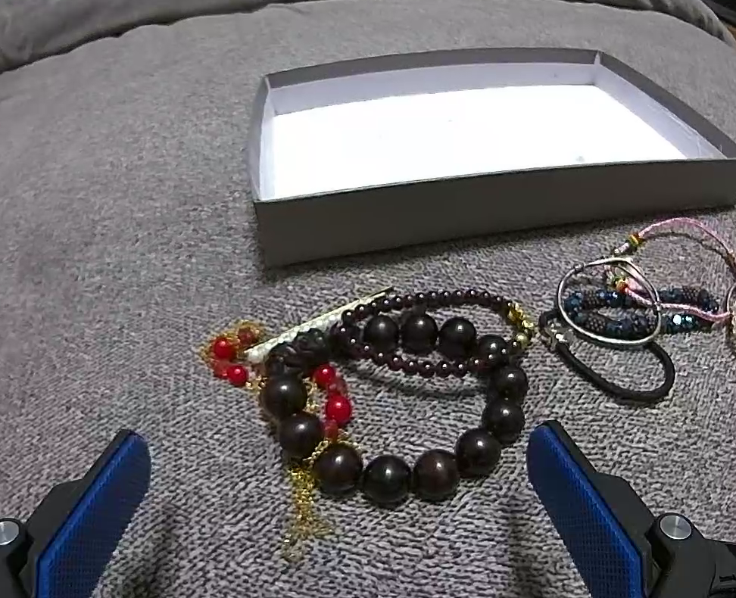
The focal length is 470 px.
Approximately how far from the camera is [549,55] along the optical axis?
1.090ft

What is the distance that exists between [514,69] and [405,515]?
0.35 m

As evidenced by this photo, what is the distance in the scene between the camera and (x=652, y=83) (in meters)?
0.28

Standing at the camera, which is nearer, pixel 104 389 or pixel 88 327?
pixel 104 389

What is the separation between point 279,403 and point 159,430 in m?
0.05

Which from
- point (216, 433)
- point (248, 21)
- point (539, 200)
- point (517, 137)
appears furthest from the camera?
point (248, 21)

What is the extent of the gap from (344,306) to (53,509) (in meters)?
0.14

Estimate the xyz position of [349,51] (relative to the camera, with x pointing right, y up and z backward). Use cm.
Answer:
(-1.6, 25.8, -43.6)

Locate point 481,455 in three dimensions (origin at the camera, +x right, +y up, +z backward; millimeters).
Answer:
(34, -47, -132)

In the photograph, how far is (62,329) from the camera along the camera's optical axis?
188 millimetres

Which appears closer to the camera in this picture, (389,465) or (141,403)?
(389,465)

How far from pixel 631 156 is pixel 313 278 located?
22.9 centimetres

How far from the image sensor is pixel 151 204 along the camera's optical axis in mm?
261

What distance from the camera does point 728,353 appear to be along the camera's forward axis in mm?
158

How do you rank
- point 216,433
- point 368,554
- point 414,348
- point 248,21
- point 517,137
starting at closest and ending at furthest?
point 368,554 → point 216,433 → point 414,348 → point 517,137 → point 248,21

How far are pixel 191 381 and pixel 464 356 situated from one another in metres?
0.10

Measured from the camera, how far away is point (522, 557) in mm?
116

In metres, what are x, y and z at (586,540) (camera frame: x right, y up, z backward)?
(0.045, -0.049, -0.079)

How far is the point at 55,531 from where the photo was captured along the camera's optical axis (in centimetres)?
6.3

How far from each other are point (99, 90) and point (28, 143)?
118mm

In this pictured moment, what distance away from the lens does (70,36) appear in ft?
2.00

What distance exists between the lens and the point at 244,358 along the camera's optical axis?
17.5 centimetres
